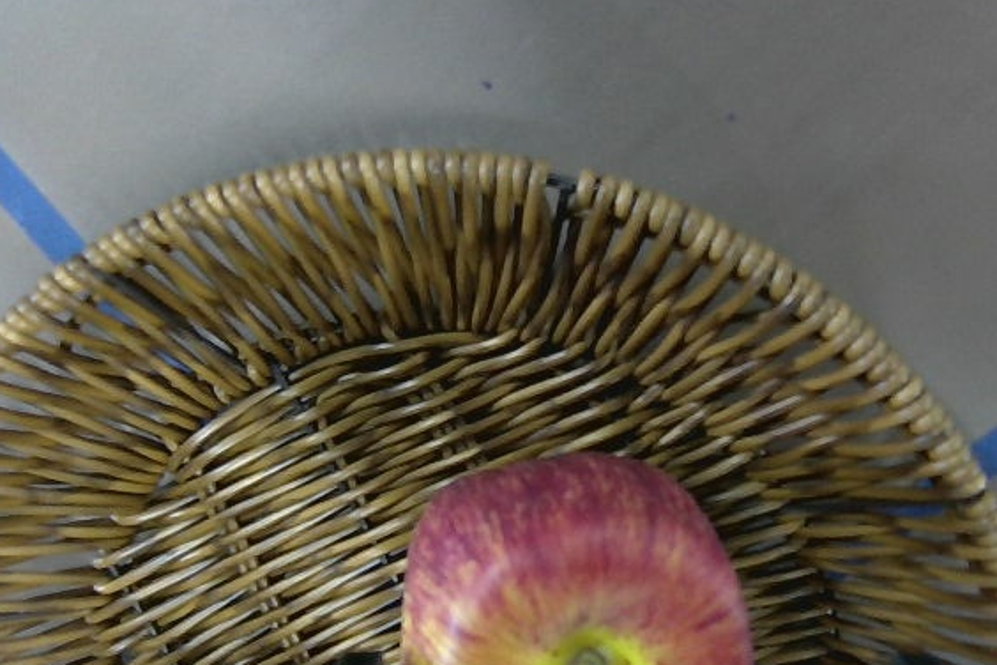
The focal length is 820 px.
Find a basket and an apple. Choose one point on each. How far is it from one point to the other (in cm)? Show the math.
Basket: pixel (230, 402), depth ≈ 18.6 cm
Apple: pixel (578, 658), depth ≈ 12.9 cm
Gap in the image plane ≈ 8.8 cm
Depth gap = 18.6 - 12.9 = 5.7 cm
Straight-line distance = √(gap in the image plane² + depth gap²) = √(8.8² + 5.7²) = 10.5 cm
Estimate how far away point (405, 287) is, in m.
0.174
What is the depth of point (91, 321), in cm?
16.5
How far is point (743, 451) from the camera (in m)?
0.179
